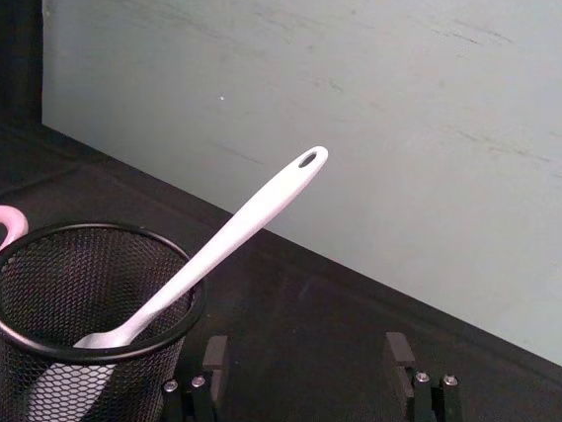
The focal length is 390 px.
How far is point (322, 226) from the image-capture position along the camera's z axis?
0.762 metres

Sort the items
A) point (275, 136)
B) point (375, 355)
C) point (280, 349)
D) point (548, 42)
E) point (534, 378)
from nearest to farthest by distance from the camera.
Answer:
point (280, 349) < point (375, 355) < point (534, 378) < point (548, 42) < point (275, 136)

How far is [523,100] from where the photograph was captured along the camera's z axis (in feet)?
1.896

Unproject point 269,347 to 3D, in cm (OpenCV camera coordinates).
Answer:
(-0.9, 10.6, 30.5)

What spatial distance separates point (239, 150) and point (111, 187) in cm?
36.4

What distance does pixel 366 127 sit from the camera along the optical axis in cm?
66.4

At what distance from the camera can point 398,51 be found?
0.606m

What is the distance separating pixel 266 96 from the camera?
698mm

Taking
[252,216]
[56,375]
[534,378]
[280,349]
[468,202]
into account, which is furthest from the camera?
[468,202]

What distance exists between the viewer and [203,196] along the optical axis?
818 mm

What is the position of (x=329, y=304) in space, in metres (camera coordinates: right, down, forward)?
(0.045, 0.087, 0.365)

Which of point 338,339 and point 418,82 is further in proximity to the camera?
point 418,82

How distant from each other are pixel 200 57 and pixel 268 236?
442 millimetres

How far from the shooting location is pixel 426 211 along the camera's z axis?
687 millimetres

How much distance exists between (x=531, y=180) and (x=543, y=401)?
39.0cm

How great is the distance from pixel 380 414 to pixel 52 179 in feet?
1.230

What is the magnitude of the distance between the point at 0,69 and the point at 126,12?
0.291 m

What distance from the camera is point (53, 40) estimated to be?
793 millimetres

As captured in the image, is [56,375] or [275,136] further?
[275,136]

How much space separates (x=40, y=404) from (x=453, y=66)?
2.099ft

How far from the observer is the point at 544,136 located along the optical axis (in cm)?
58.7

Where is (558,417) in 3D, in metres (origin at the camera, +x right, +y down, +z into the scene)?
(0.233, 0.174, 0.329)

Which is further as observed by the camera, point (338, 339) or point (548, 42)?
point (548, 42)
